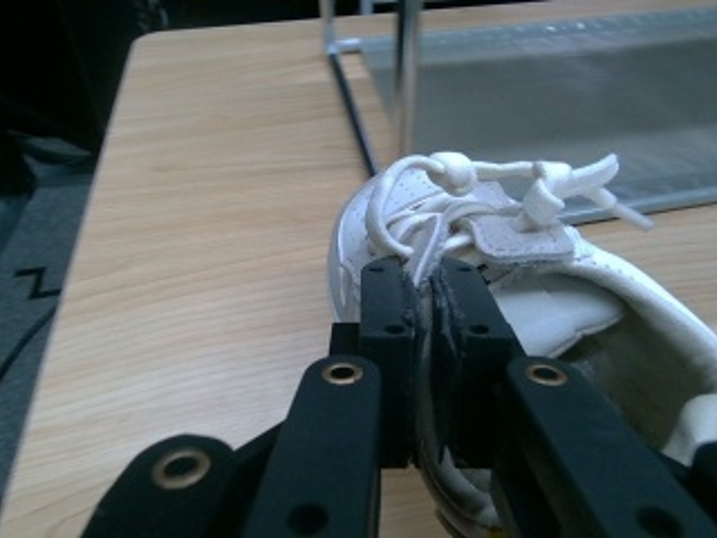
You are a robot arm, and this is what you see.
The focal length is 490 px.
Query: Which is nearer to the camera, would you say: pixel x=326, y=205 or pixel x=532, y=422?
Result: I'd say pixel x=532, y=422.
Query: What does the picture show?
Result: A black robotic gripper is holding the edge of a white lace-up shoe over a light wood-grain table, with a metal-framed rack behind it.
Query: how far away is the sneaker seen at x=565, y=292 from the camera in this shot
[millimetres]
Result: 137 mm from the camera.
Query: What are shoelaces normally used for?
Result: Fastening shoes
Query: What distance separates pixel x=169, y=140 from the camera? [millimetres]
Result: Estimated at 349 mm.
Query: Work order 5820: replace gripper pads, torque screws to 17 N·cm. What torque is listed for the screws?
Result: The listed torque is 17 N·cm.
